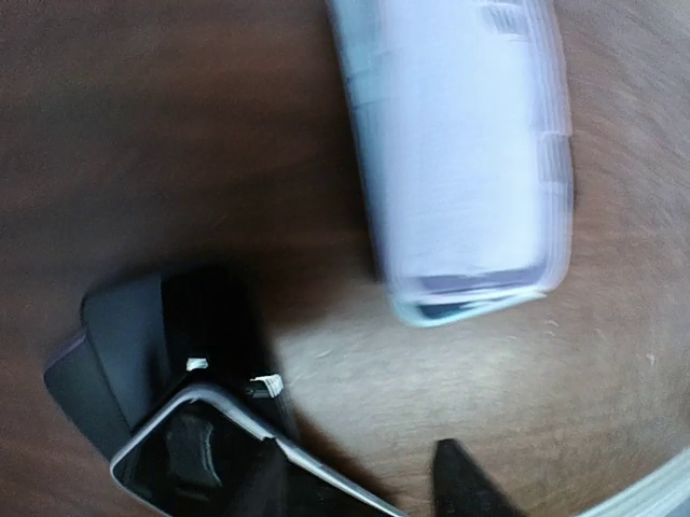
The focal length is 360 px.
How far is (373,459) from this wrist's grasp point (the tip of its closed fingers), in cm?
8.9

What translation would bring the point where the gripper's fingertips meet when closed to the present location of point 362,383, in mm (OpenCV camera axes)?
(3, -1, 68)

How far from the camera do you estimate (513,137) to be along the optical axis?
0.134 metres

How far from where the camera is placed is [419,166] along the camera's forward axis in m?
0.128

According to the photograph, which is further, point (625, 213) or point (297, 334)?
point (625, 213)

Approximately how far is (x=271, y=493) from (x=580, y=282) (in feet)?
0.620

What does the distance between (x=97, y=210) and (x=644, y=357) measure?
1.150 feet

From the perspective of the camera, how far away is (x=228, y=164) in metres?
0.134

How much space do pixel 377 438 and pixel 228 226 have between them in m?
0.123

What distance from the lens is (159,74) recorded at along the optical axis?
4.78 inches

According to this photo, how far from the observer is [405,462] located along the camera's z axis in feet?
0.571

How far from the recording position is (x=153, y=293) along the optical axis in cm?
12.1

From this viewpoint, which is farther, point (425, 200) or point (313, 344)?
point (313, 344)

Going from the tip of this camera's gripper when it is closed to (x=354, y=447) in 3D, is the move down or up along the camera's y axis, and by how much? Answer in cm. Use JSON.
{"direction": "down", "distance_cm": 3.5}

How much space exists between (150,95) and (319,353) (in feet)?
0.436

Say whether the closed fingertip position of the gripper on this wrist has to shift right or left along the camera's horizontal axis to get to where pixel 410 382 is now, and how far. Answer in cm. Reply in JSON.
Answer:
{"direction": "right", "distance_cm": 2.5}

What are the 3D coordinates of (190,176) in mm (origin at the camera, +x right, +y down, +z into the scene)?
(-66, -37, 132)

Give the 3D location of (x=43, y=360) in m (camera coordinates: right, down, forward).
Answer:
(-0.149, 0.044, 0.126)

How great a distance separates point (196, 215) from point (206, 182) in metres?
0.014

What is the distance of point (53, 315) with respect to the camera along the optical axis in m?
0.125

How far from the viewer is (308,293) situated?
0.149 meters

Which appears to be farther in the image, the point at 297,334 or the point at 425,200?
the point at 297,334

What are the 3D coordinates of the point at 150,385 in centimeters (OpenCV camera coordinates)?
(-8.1, 4.6, 12.5)

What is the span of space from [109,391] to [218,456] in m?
0.056

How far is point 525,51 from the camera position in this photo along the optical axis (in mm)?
127
